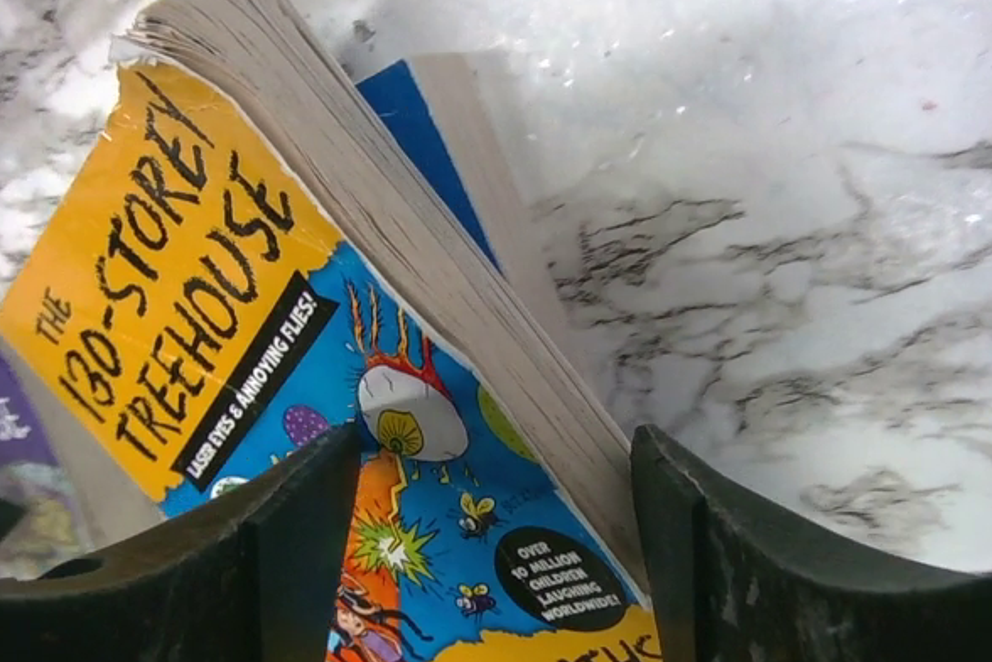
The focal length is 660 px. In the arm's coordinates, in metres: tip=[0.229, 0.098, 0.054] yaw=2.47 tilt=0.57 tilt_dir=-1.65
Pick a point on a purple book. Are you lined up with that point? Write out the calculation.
Purple book: pixel (22, 480)
Spot straight below the gripper: (495, 441)
Gap right in the image ≈ -0.203 m
Gap up in the image ≈ -0.062 m
Image right, in the arm's axes = (cos(yaw), sin(yaw)) = (cos(2.47), sin(2.47)) = (-0.783, 0.622)
Image up, in the arm's axes = (-sin(yaw), cos(yaw)) = (-0.622, -0.783)
Move = gap right × image right + gap up × image up = -0.203 × (-0.783, 0.622) + (-0.062) × (-0.622, -0.783) = (0.198, -0.078) m
New position = tip + move = (0.229, 0.098) + (0.198, -0.078) = (0.427, 0.020) m
Length of the move = √(0.198² + (-0.078)²) = 0.213 m
Lined up (within 0.02 m)? 0.213 ≥ 0.02, so no
